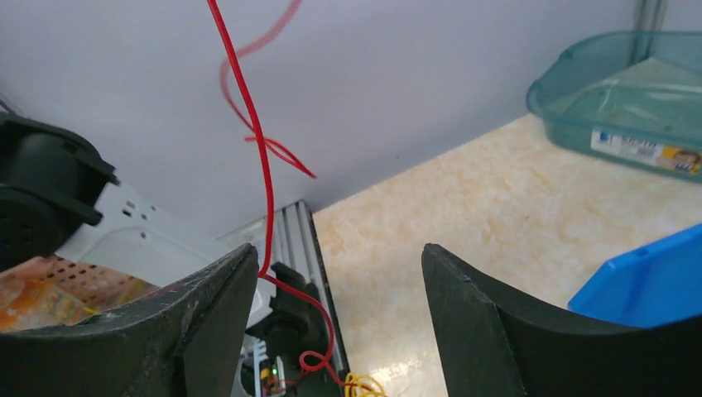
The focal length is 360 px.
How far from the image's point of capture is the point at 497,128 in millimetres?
684

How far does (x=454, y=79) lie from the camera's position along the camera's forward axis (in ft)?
2.126

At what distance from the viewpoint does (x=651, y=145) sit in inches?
18.07

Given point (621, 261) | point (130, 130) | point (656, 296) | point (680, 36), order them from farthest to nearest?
point (680, 36)
point (130, 130)
point (656, 296)
point (621, 261)

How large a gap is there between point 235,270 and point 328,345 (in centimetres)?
40.7

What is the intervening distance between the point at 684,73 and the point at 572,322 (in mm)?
782

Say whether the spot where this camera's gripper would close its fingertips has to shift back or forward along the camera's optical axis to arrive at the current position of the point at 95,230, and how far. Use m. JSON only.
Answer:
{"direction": "forward", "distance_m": 0.131}

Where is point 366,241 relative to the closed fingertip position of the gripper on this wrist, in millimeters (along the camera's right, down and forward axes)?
(29, 47, 459)

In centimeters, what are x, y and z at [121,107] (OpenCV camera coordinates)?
(-35.2, -14.4, 54.2)

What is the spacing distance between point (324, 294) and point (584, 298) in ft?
1.139

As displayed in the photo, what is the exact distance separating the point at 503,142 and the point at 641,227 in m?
0.258

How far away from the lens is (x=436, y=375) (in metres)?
0.426

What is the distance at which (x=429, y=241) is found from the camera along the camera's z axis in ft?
1.842

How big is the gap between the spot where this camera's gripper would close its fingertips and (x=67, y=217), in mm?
241

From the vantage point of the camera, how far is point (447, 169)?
2.147ft

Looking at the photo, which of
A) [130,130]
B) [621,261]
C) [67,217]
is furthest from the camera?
[130,130]

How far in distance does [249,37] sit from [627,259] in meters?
0.541

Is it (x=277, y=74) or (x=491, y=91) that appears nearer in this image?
(x=277, y=74)

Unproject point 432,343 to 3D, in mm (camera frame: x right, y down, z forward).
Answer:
(103, 182, 454)

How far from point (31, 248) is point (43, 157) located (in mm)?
69

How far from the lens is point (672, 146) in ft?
1.445

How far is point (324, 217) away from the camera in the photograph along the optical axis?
68.2 cm

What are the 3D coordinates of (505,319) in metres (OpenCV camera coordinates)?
(0.032, 0.025, 0.075)

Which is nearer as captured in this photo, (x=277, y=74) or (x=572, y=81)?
(x=277, y=74)

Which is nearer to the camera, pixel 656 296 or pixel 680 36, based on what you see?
pixel 656 296

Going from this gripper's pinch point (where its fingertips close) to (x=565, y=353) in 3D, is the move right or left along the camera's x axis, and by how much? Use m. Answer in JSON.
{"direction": "right", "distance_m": 0.037}

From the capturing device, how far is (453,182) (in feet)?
2.053
